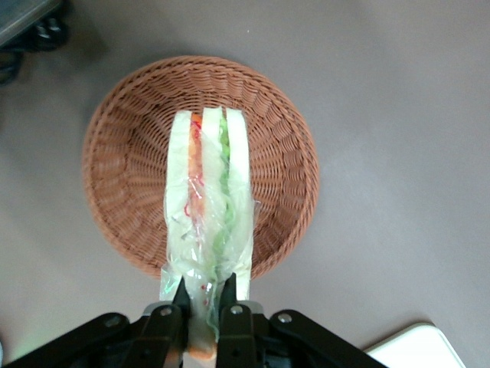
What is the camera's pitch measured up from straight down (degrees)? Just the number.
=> 14
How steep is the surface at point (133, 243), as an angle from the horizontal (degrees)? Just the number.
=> 54
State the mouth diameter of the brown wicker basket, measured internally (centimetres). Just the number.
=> 27
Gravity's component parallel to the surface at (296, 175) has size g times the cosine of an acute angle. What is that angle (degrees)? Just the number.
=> 28
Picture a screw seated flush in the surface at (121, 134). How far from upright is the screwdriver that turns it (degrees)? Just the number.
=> 58
